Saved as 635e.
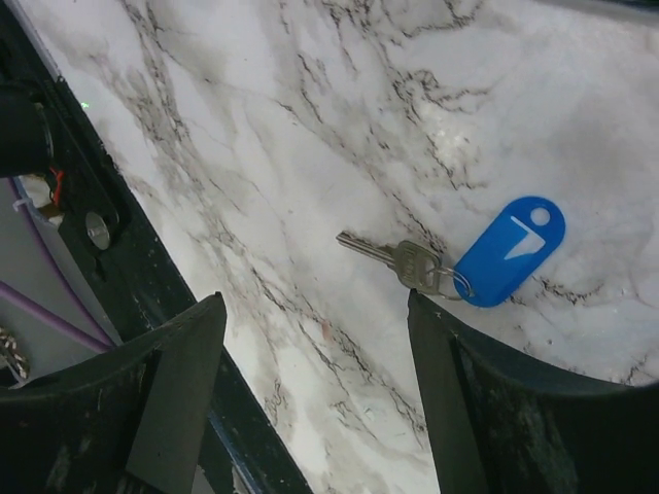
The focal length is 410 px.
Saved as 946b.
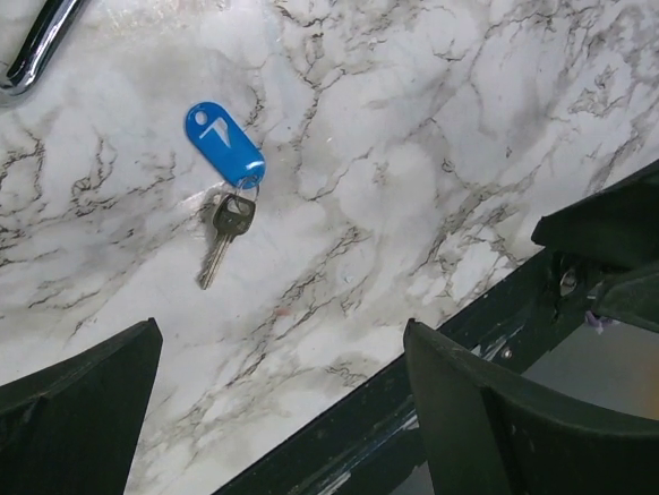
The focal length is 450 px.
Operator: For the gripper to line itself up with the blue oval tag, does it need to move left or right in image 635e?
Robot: Right
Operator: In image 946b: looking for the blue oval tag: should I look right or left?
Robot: Left
